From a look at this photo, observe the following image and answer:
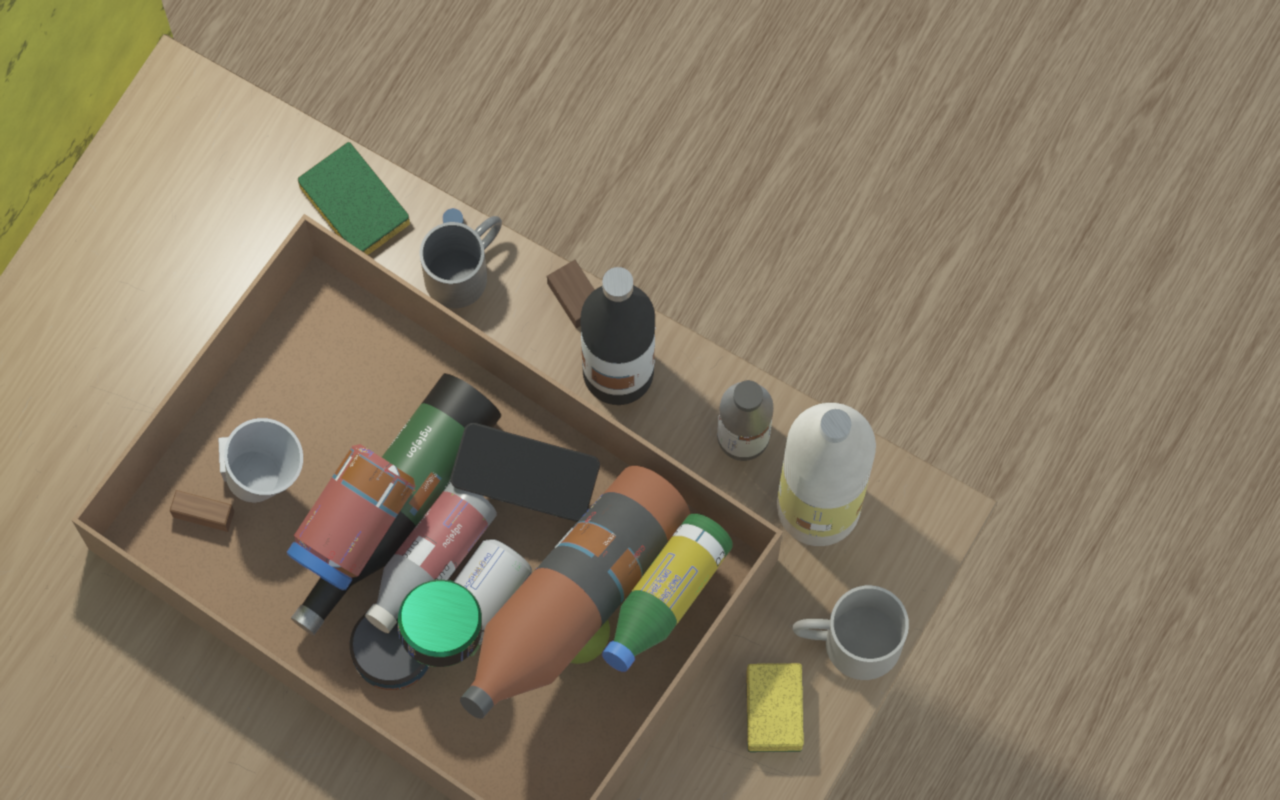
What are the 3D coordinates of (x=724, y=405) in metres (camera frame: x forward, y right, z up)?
(3.641, 0.087, -0.006)

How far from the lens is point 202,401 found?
3.752 meters

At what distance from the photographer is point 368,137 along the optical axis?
15.401ft

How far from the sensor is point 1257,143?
4.698m

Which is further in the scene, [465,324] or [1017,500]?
[1017,500]

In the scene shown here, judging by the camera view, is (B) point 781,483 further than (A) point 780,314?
No

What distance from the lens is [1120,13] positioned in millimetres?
4749

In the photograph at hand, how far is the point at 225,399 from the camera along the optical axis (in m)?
3.758

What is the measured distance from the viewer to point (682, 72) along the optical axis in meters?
4.722

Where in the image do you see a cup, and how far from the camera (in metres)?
(261, 459), 3.698 metres

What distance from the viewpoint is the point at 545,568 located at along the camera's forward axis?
11.674 feet

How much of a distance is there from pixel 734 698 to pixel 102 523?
0.680 m

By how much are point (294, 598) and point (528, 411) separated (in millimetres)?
316

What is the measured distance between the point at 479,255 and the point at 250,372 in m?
0.273

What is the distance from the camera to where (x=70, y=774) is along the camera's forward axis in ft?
11.963

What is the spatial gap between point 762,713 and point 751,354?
1.050 metres

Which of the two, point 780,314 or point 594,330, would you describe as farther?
point 780,314

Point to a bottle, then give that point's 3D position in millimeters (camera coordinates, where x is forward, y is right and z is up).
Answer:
[745, 420], at (3628, 108, -21)

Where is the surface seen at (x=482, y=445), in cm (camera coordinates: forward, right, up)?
(365.3, -16.2, -4.7)
